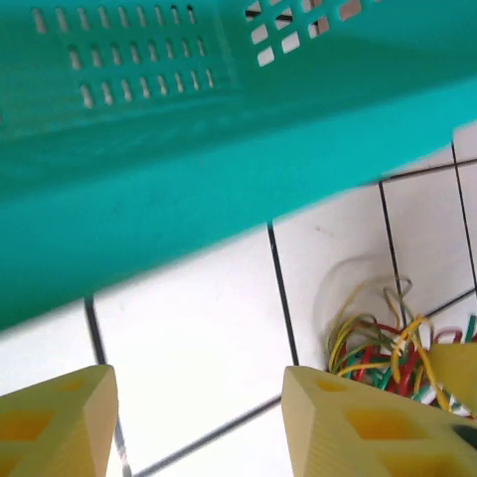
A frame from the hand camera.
Give the sideways, vertical and forward/back distances from the fingertips to the teal basket seen at (79,178).
Left: 1.6 centimeters / up: 5.7 centimeters / back: 1.9 centimeters
